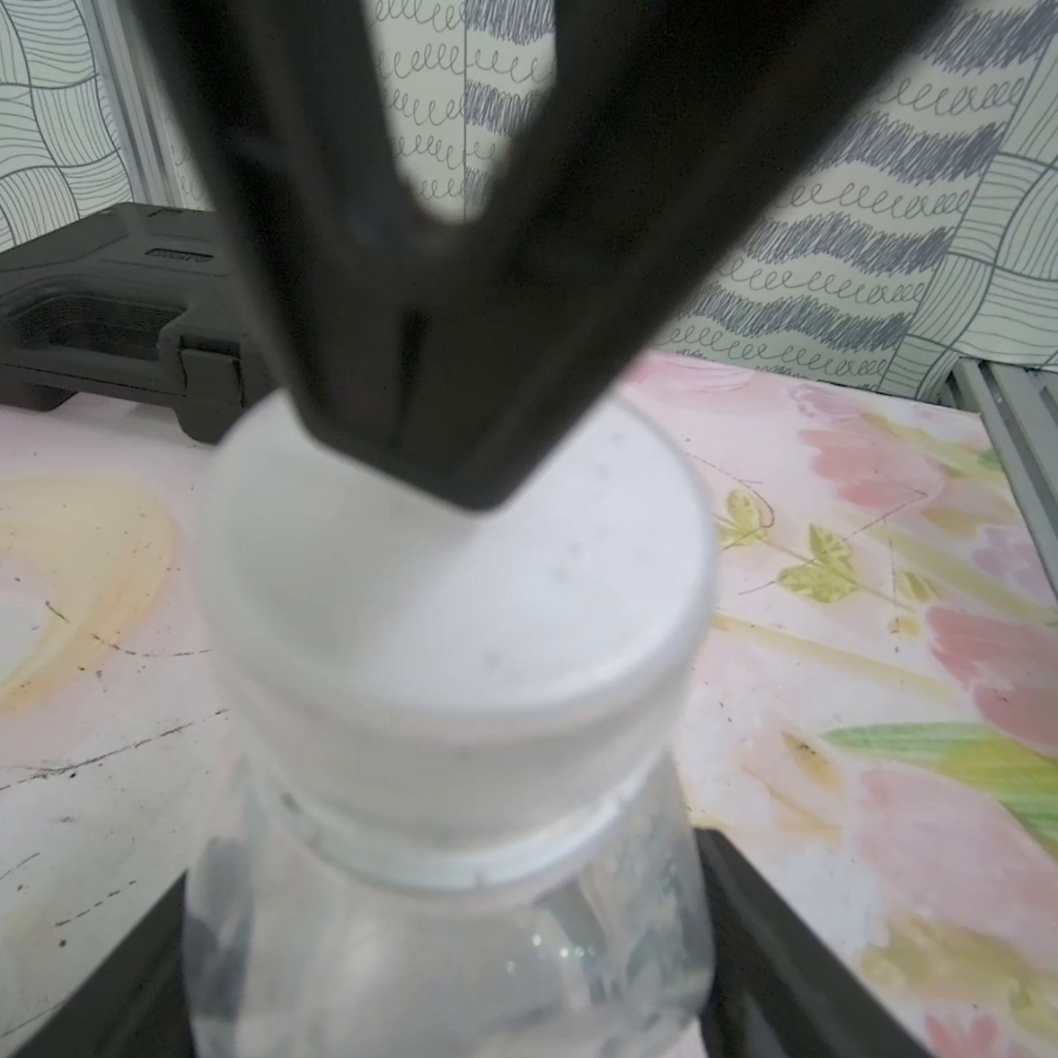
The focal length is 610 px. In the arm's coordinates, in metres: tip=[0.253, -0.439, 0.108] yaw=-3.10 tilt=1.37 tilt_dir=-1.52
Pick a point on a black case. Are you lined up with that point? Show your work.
Black case: pixel (101, 308)
Going straight down, the gripper lands at: (474, 1050)
Gap right in the image ≈ -0.213 m
Gap up in the image ≈ 0.307 m
Image right, in the arm's axes = (cos(yaw), sin(yaw)) = (cos(-3.10), sin(-3.10)) = (-0.999, -0.042)
Image up, in the arm's axes = (-sin(yaw), cos(yaw)) = (0.042, -0.999)
Move = gap right · image right + gap up · image up = -0.213 · (-0.999, -0.042) + 0.307 · (0.042, -0.999) = (0.226, -0.298) m
New position = tip + move = (0.253, -0.439) + (0.226, -0.298) = (0.479, -0.737) m
Distance to move = √(0.226² + (-0.298)²) = 0.374 m
Lined up (within 0.02 m)? 0.374 ≥ 0.02, so no
